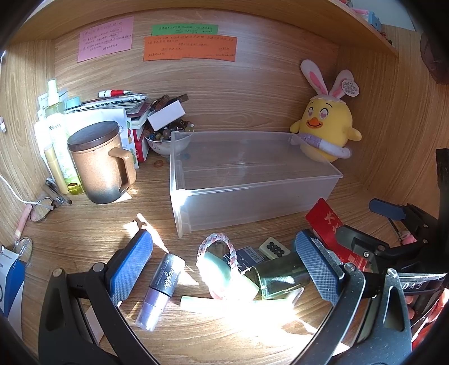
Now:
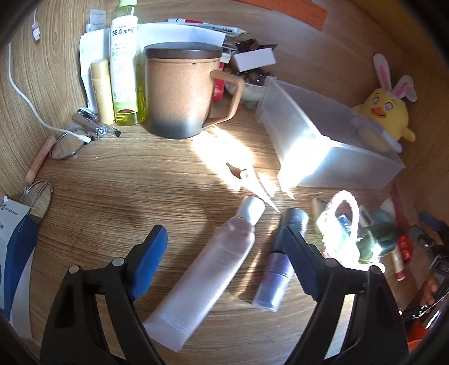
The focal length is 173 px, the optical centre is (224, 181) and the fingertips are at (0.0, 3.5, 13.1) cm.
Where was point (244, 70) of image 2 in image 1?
[157, 129]
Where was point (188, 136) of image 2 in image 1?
[112, 200]
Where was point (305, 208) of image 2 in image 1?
[193, 251]
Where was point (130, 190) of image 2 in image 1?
[75, 244]
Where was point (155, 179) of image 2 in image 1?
[89, 236]
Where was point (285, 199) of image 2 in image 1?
[179, 244]
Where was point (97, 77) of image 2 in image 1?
[49, 160]
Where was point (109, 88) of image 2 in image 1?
[58, 168]
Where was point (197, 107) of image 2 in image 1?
[108, 179]
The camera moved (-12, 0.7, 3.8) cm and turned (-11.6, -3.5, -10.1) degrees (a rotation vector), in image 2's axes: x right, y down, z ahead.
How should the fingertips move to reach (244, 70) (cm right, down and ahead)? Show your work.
Match in image 1: (157, 129)
Lens distortion: too large to triangulate
Depth ≈ 25.3 cm
Right of the camera ≈ 3.5 cm
Down from the camera ≈ -19.3 cm
Offset = (right, down, depth) - fingertips = (3.5, -19.3, 25.3) - (0.0, 3.5, 13.1) = (3.5, -22.8, 12.2) cm
If I closed now, would that point be between the fingertips? no
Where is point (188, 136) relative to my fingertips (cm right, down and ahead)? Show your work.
Match in image 1: (112, 200)
Lens distortion: too large to triangulate
Depth ≈ 20.7 cm
Right of the camera ≈ -4.5 cm
Down from the camera ≈ -5.6 cm
Offset = (right, down, depth) - fingertips = (-4.5, -5.6, 20.7) - (0.0, 3.5, 13.1) = (-4.5, -9.1, 7.6) cm
If I closed now, would that point be between the fingertips? no
